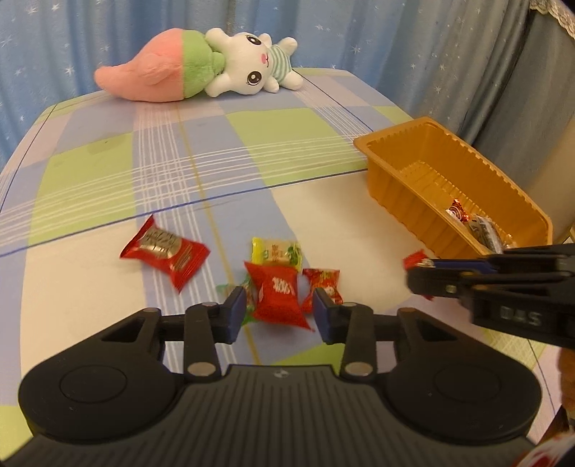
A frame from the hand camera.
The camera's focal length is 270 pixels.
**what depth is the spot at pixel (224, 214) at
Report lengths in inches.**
10.4 inches.

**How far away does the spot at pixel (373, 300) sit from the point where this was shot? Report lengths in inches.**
8.8 inches.

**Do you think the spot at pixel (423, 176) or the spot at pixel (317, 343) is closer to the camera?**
The spot at pixel (317, 343).

